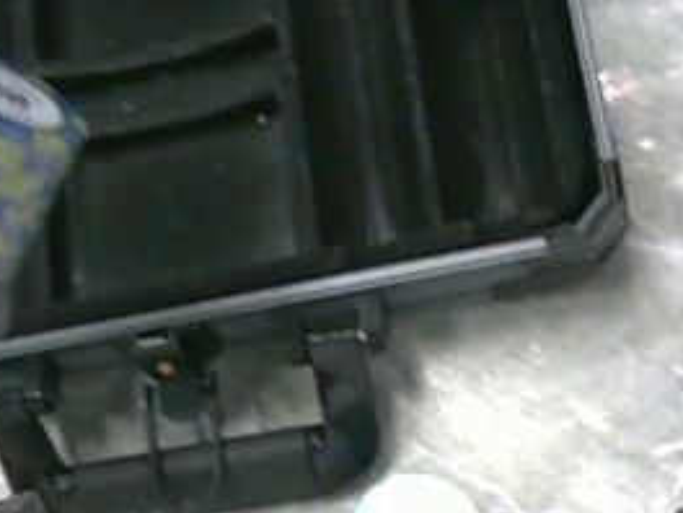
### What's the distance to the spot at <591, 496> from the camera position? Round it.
Approximately 38 cm.

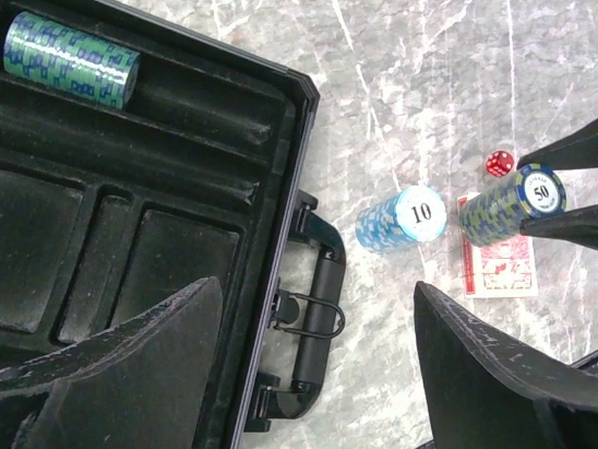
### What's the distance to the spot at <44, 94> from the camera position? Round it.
Approximately 31 cm.

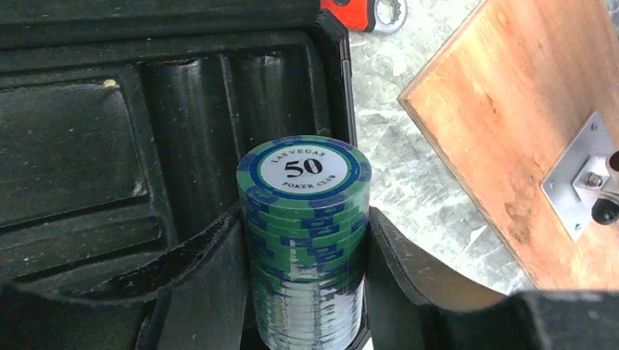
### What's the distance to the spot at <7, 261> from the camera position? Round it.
Approximately 21 cm.

